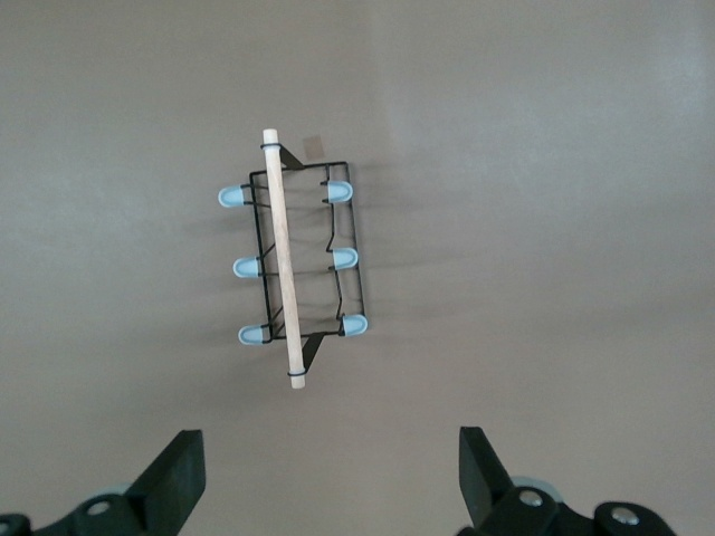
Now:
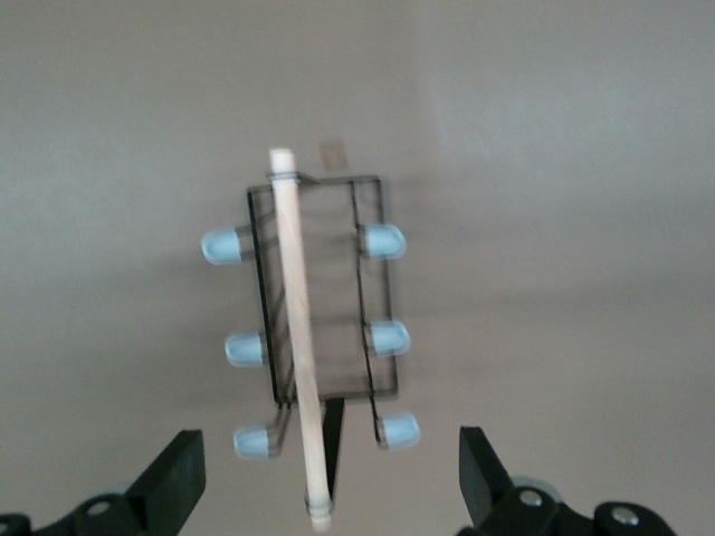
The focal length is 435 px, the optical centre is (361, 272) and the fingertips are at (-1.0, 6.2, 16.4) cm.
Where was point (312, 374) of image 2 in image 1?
[290, 276]
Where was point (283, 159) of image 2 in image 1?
[270, 134]
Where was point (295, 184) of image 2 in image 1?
[279, 151]
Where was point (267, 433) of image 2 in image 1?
[262, 332]
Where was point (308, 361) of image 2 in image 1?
[288, 267]
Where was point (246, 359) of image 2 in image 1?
[247, 274]
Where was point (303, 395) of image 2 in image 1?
[284, 293]
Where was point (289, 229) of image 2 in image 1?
[274, 175]
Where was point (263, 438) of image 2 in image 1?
[258, 332]
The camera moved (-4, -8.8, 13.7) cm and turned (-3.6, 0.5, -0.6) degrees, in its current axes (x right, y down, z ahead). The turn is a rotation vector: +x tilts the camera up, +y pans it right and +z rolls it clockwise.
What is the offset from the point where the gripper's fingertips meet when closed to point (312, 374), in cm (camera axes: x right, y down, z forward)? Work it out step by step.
Match in image 1: (290, 276)
Lens distortion: small
With the camera's turn undone = (290, 276) rotated by (3.6, -0.5, 0.6) degrees = (286, 248)
Parallax in y = 248 - 374 = -126 px
Pixels from centre = 248 - 272 = -24 px
Depth = (focal length × move down - pixels from centre × move ahead) / parallax = (435 × (-8.8) - (-24) × 13.7) / (-126) = (-3828 - (-328.8)) / (-126) = -3499.2 / (-126) = 27.8 cm
Right of the camera = (x - centre x) × depth / focal length = (312 - 361) × 27.8 / 435 = -3.1 cm
Down from the camera = (y - centre y) × depth / focal length = (374 - 272) × 27.8 / 435 = 6.5 cm
From the fingertips = (right, down, depth) - fingertips = (-3.1, 6.5, 27.8) - (-1.0, 6.2, 16.4) = (-2.1, 0.3, 11.4) cm
Between the fingers? no
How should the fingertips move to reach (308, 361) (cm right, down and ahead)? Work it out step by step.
Match in image 1: (288, 267)
Lens distortion: small
With the camera's turn undone = (288, 267) rotated by (3.6, -0.5, 0.6) degrees = (284, 239)
Parallax in y = 239 - 361 = -122 px
Pixels from centre = 239 - 272 = -33 px
Depth = (focal length × move down - pixels from centre × move ahead) / parallax = (435 × (-8.8) - (-33) × 13.7) / (-122) = (-3828 - (-452.1)) / (-122) = -3375.9 / (-122) = 27.7 cm
Right of the camera = (x - centre x) × depth / focal length = (308 - 361) × 27.7 / 435 = -3.4 cm
Down from the camera = (y - centre y) × depth / focal length = (361 - 272) × 27.7 / 435 = 5.7 cm
From the fingertips = (right, down, depth) - fingertips = (-3.4, 5.7, 27.7) - (-1.0, 6.2, 16.4) = (-2.4, -0.5, 11.3) cm
Between the fingers? no
